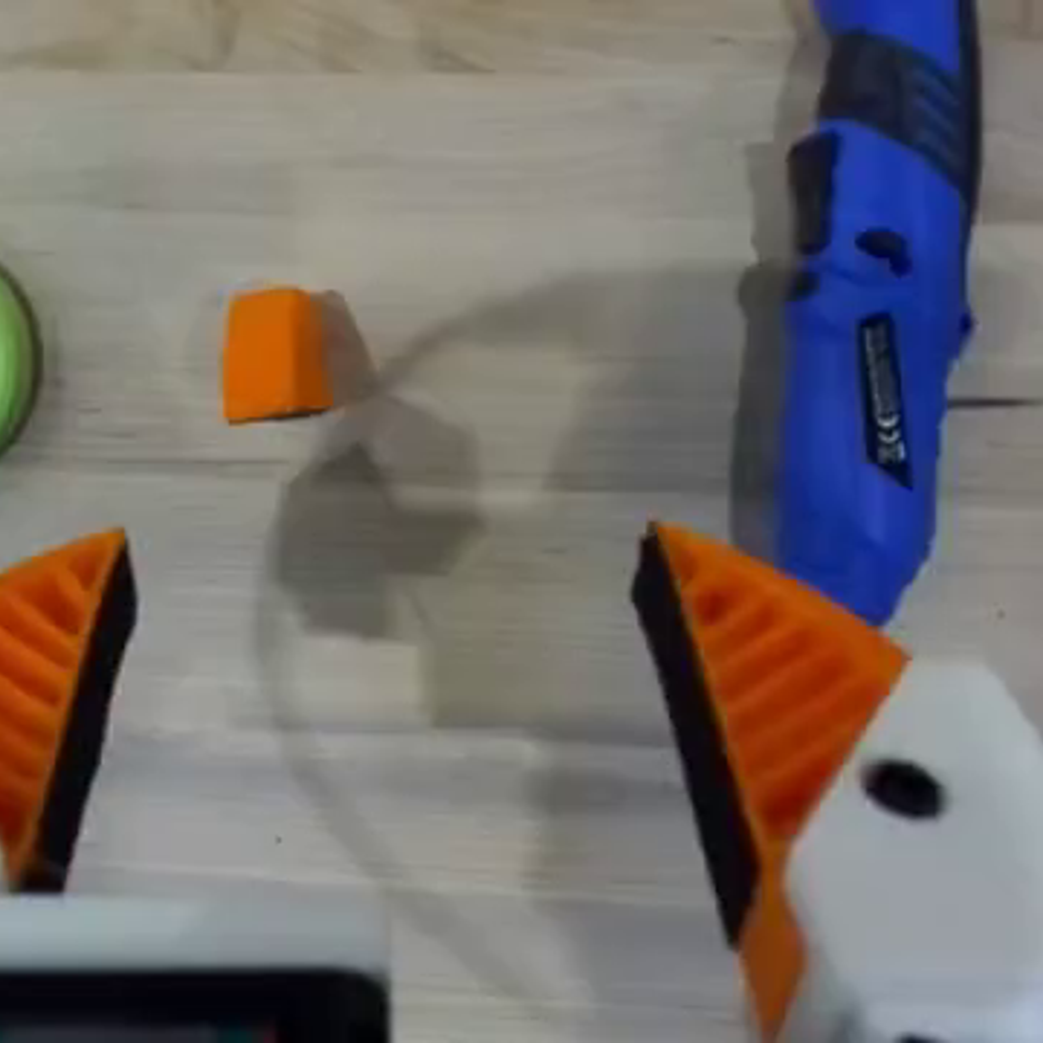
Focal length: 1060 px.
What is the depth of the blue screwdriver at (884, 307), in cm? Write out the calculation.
Physical span ≈ 5.3 cm
Edges: (788, 295), (972, 318)
Apparent span = √((972 − 788)² + (318 − 295)²) = 185 px
Distance = focal length × physical span / apparent span = 1060 × 5.3 / 185 = 30.4 cm
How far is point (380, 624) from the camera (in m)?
0.373
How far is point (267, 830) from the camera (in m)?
0.384
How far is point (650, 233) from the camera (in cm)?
35.3
